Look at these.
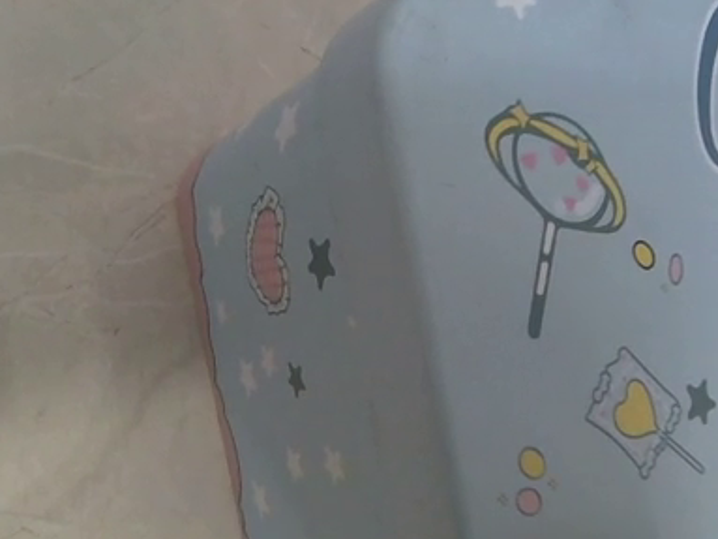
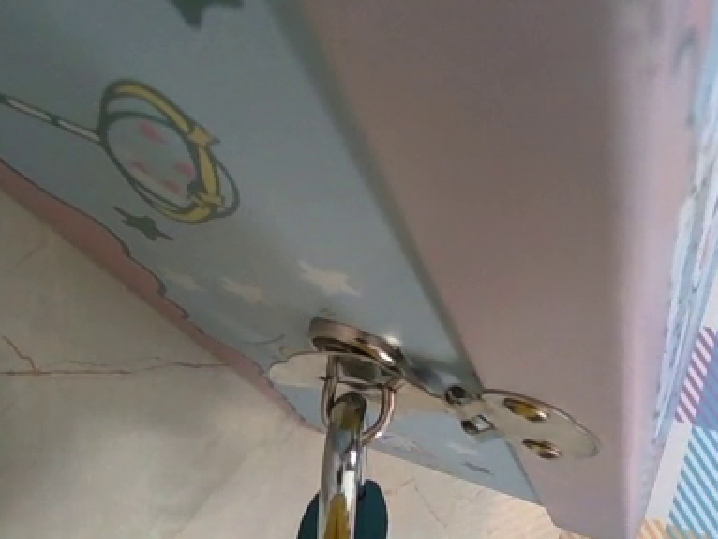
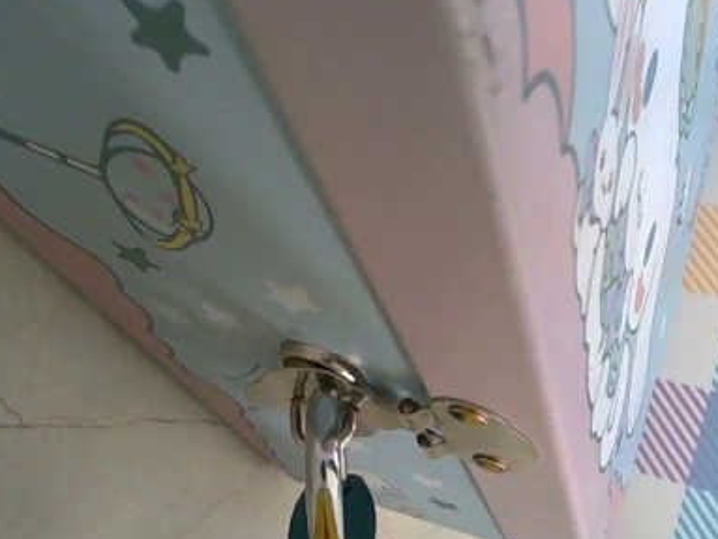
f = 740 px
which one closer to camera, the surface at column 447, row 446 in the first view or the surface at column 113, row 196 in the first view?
The surface at column 447, row 446 in the first view
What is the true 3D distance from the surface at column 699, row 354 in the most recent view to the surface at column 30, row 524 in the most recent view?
About 0.673 m
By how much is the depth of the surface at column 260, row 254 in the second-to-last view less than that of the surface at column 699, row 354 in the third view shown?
0.610 m
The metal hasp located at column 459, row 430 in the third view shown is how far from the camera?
About 0.089 m
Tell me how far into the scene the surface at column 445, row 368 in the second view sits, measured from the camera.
About 0.077 m
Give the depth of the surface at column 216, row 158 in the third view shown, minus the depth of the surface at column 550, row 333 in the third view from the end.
-0.023 m
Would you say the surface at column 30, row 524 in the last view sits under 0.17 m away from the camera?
Yes
